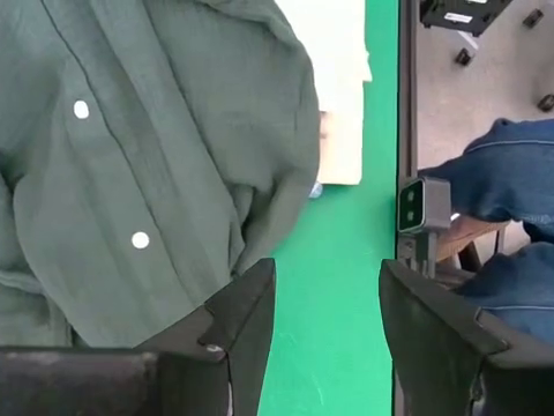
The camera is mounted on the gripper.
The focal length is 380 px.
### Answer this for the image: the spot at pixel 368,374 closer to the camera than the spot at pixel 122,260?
No

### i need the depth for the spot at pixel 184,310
10.7 inches

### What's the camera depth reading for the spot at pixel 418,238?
12.7 inches

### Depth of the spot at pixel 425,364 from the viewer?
2.9 inches

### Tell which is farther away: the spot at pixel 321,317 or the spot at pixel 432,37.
The spot at pixel 432,37

